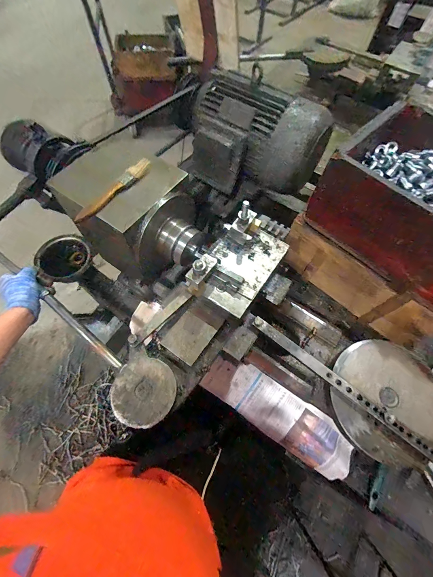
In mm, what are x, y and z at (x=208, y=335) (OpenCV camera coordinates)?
(-14, 81, 452)

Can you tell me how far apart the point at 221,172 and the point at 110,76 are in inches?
81.14

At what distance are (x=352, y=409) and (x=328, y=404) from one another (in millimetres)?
41

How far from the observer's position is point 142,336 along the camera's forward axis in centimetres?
43.3

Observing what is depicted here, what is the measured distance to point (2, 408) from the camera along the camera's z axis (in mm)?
1180

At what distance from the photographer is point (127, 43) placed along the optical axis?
1.761m

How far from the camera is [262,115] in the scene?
21.59 inches

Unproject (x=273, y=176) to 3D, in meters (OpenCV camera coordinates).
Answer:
(0.131, -0.258, 0.600)

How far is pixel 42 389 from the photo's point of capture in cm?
123.6

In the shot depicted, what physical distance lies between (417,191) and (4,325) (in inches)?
28.60

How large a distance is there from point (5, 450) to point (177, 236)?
134.2 cm

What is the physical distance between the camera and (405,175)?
0.450 metres

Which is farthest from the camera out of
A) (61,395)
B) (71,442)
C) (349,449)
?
(61,395)

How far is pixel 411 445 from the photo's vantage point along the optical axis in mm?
391

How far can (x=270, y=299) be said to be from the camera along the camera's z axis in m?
0.503

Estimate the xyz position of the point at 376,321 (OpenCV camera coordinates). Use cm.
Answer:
(35.1, 7.2, 57.0)

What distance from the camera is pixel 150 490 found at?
43.5 centimetres

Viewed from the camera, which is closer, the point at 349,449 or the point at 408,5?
the point at 349,449

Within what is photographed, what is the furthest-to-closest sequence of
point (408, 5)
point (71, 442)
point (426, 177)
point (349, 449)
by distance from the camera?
point (408, 5), point (71, 442), point (349, 449), point (426, 177)

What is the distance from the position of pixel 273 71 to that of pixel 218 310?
1352 mm

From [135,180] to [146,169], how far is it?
1.10 inches

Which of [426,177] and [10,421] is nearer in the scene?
[426,177]

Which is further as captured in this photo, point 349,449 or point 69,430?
point 69,430
